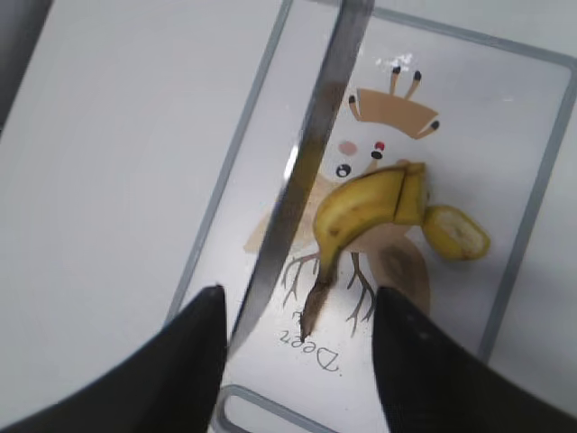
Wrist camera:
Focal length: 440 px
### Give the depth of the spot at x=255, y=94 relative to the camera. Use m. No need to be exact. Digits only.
0.36

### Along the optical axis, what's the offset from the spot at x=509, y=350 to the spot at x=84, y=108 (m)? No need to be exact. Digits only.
0.09

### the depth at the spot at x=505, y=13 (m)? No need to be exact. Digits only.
0.33

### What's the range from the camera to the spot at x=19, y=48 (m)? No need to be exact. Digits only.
0.41

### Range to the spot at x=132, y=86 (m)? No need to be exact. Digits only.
0.39

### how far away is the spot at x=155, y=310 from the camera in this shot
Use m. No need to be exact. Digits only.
0.36

